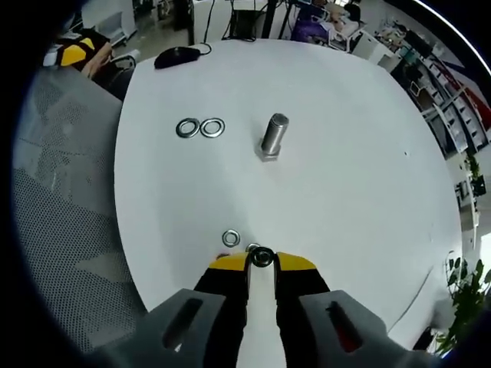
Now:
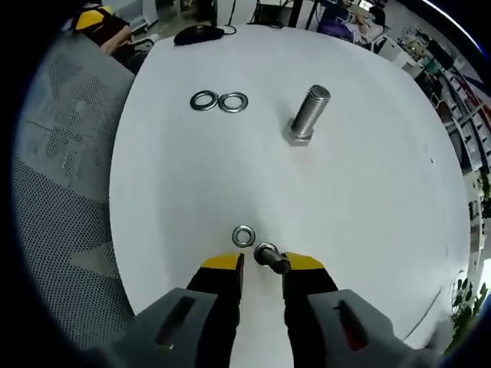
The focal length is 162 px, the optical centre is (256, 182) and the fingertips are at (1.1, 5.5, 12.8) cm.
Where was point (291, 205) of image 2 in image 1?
[267, 211]
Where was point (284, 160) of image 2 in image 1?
[258, 174]
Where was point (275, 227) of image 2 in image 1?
[256, 230]
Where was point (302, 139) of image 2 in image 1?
[271, 155]
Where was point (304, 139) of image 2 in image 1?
[273, 156]
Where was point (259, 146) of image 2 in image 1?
[237, 164]
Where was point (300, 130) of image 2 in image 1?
[269, 149]
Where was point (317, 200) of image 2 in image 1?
[289, 204]
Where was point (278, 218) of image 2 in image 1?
[257, 222]
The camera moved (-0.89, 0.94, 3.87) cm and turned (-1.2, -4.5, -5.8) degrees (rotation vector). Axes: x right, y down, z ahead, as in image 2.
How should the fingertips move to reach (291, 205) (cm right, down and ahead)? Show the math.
Same point in image 1: (267, 211)
Lens distortion: too large to triangulate
Estimated depth ≈ 14.4 cm
Right of the camera = (x - centre x) * depth / focal length = (291 - 256) * 14.4 / 162 = 3.1 cm
Down from the camera = (y - centre y) * depth / focal length = (205 - 182) * 14.4 / 162 = 2.0 cm
Offset = (right, down, depth) - fingertips = (3.1, 2.0, 14.4) - (1.1, 5.5, 12.8) = (2.0, -3.5, 1.6) cm
Would closing now pinch that exact spot? no
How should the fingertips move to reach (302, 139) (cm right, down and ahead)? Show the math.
Same point in image 1: (271, 155)
Lens distortion: too large to triangulate
Estimated depth ≈ 15.5 cm
Right of the camera ≈ 4.7 cm
Down from the camera ≈ -4.4 cm
Offset = (right, down, depth) - fingertips = (4.7, -4.4, 15.5) - (1.1, 5.5, 12.8) = (3.6, -9.9, 2.7) cm
Would closing now pinch that exact spot? no
